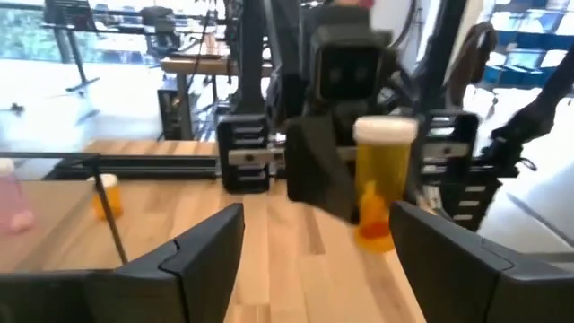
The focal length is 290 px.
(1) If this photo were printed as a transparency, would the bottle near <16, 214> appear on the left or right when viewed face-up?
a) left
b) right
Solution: a
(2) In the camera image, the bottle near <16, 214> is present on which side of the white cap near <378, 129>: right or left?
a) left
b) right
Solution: a
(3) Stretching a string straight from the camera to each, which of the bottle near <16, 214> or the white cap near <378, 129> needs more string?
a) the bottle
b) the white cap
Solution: a
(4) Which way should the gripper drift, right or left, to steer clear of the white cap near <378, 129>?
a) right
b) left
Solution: b
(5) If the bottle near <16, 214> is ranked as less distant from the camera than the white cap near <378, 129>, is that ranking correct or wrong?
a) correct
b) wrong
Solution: b
